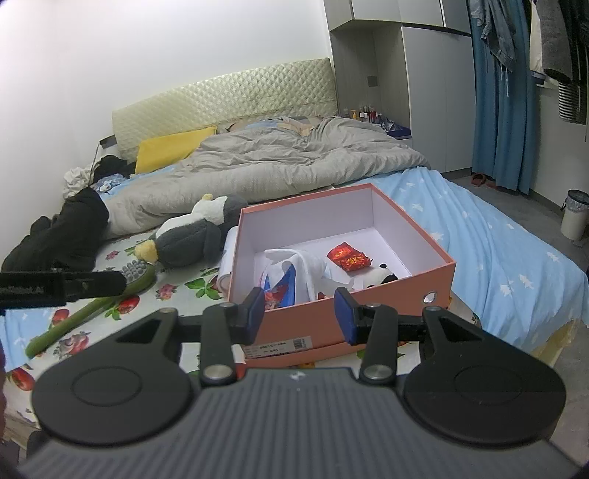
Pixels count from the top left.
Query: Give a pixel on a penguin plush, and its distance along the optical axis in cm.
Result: (191, 240), 59.1 cm
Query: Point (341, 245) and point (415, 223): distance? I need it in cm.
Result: about 20.2 cm
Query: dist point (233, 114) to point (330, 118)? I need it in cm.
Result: about 91.0 cm
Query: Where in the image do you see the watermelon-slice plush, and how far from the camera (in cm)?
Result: I can't find the watermelon-slice plush in this picture.
